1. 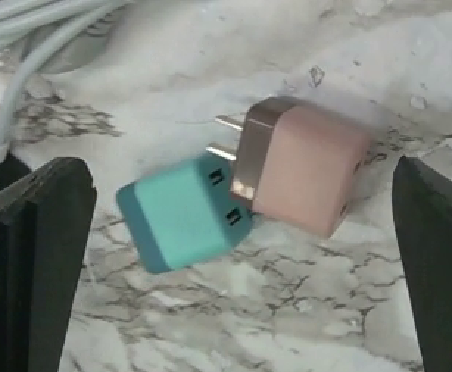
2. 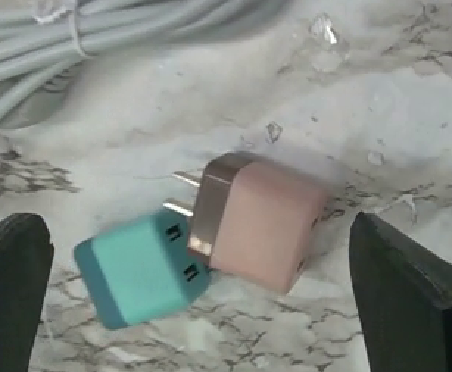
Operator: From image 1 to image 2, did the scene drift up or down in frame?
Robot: down
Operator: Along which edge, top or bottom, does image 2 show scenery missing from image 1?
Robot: top
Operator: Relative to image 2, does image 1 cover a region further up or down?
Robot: down
